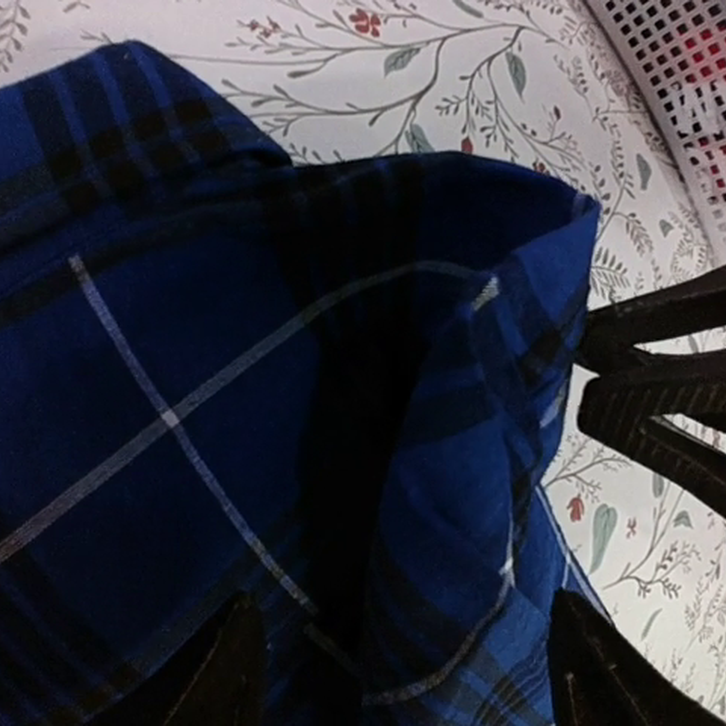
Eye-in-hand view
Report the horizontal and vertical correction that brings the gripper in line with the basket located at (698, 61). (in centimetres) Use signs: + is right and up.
+18.6, +14.7
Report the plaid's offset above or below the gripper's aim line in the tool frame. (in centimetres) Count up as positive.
+3.3
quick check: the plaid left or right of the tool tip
left
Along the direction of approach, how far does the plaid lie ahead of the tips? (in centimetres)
4.3
